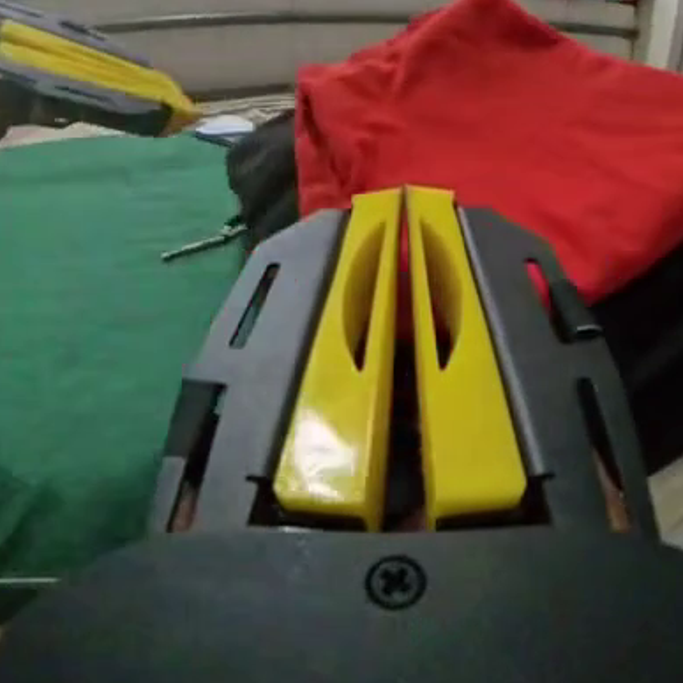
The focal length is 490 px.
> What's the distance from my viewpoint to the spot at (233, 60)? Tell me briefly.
I'd estimate 142.6 cm.
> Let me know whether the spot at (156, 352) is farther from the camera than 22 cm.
yes
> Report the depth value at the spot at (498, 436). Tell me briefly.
The camera is 7.1 cm from the spot at (498, 436).
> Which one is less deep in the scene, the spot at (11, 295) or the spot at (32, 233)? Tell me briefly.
The spot at (11, 295) is closest.
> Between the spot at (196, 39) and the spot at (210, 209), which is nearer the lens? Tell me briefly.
Should be the spot at (210, 209).
